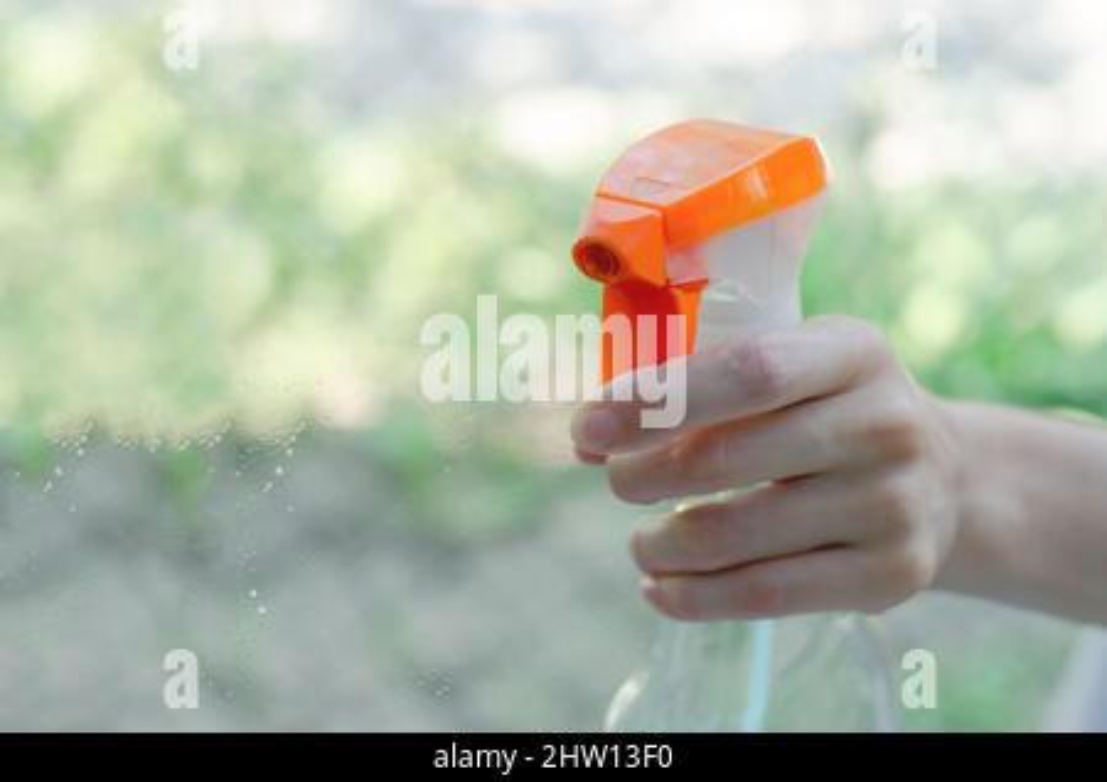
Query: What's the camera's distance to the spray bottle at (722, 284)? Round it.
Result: The depth is 74 centimeters.
